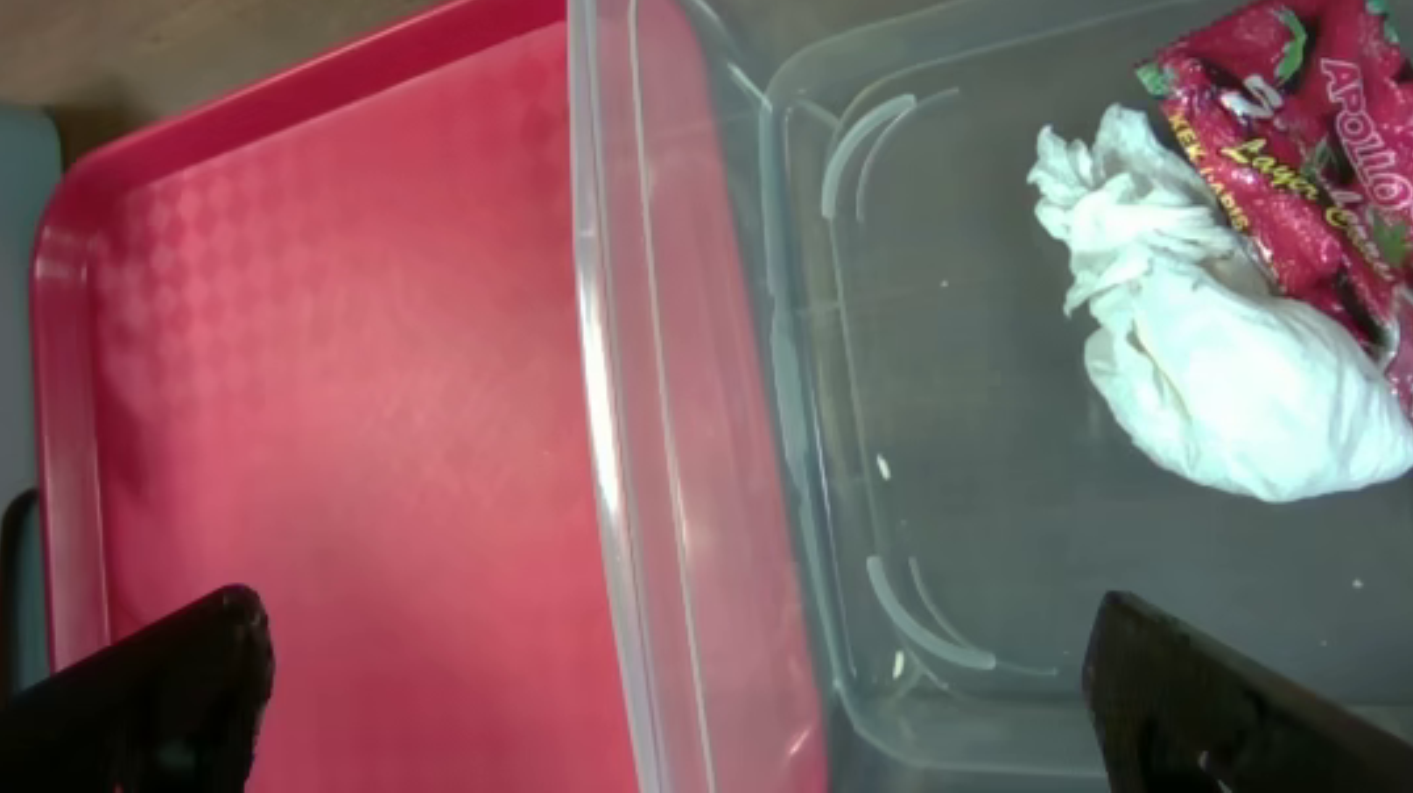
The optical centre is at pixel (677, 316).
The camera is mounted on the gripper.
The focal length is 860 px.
Locate the red snack wrapper in 3D relative to the camera. Output x, y, z in centimeters, where the axes are x right, y down, z forward.
=> (13.3, -3.5, 17.3)
Compute the position of the white tissue relative to the camera in centimeters. Axis convention: x right, y down, z forward.
=> (10.6, 1.3, 15.8)
